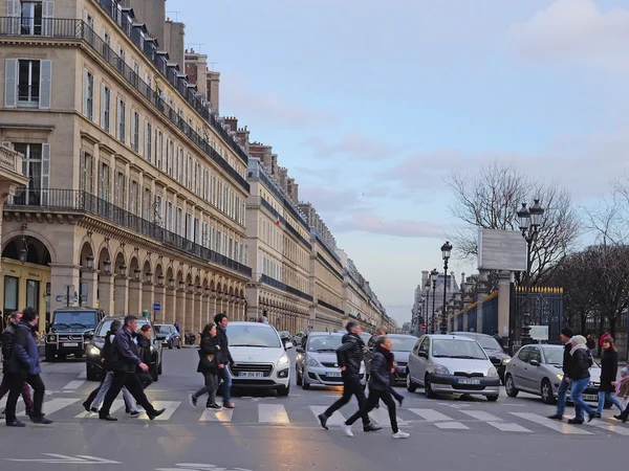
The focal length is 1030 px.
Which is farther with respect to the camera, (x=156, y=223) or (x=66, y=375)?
(x=156, y=223)

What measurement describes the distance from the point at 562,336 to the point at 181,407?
285 inches

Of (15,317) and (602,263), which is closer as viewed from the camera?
(15,317)

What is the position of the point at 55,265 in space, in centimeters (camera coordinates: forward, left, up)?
(4634, 1163, -134)

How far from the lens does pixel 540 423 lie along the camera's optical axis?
18469mm

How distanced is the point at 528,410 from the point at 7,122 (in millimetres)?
32666

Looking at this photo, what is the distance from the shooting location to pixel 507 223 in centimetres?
6103

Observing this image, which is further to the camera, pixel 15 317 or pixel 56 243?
pixel 56 243

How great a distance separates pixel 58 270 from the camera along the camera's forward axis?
153 ft

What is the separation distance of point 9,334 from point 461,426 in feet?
25.2

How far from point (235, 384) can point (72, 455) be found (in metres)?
10.3

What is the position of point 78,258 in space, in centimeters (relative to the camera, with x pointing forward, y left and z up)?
(4691, 1073, -102)

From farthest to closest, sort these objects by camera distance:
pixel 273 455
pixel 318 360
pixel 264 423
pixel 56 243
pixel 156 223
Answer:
pixel 156 223 → pixel 56 243 → pixel 318 360 → pixel 264 423 → pixel 273 455

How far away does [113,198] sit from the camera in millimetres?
53406

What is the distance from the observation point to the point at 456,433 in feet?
52.3

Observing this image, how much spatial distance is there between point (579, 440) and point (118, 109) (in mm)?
42330

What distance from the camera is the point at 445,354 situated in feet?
78.7

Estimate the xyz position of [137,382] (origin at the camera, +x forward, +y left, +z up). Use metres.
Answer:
(16.44, 2.81, -2.34)

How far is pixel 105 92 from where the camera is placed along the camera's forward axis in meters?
52.1

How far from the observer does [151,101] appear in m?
60.6

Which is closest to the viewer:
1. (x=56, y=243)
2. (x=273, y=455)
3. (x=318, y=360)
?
(x=273, y=455)

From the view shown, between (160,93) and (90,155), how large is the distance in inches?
597

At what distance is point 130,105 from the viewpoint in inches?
2231
